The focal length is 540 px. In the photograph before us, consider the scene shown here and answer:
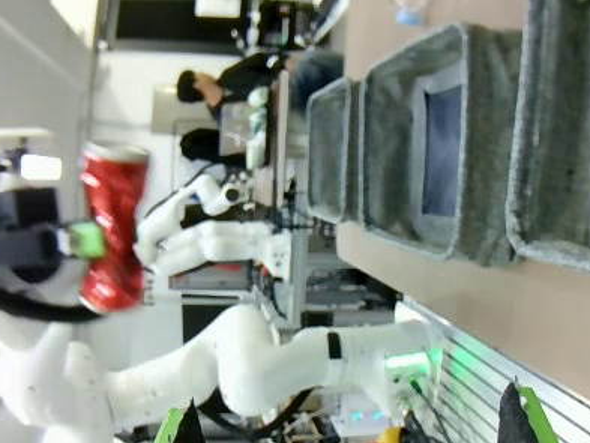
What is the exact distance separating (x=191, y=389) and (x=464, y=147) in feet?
2.21

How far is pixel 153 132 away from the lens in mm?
6083

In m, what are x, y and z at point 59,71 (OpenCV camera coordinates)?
(-2.346, -1.513, 4.998)

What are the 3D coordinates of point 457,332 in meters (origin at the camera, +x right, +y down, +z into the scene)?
(0.274, 0.187, 0.889)

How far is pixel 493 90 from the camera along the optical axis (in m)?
0.45

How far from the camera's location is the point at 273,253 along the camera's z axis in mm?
2529

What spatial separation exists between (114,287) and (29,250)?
0.08 meters

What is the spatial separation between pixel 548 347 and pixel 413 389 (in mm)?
571

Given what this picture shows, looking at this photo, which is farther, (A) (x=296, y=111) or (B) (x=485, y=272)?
(A) (x=296, y=111)

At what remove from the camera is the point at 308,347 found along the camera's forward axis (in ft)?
3.19

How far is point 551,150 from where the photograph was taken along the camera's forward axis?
369 mm

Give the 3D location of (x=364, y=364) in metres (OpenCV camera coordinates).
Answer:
(0.126, 0.261, 0.980)

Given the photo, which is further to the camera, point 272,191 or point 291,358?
point 272,191

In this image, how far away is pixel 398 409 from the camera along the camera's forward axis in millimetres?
991

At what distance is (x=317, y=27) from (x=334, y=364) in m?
1.56

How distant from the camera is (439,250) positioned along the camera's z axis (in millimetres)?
514

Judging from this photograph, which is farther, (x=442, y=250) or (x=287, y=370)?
(x=287, y=370)

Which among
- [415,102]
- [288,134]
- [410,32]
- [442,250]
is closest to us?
[442,250]

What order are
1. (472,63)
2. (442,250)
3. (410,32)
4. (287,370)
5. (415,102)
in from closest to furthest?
(472,63), (442,250), (415,102), (410,32), (287,370)

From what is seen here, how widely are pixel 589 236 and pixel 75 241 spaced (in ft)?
1.29

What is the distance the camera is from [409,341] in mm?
1002

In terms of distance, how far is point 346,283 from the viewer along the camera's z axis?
9.977ft

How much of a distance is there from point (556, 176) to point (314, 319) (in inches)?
87.51
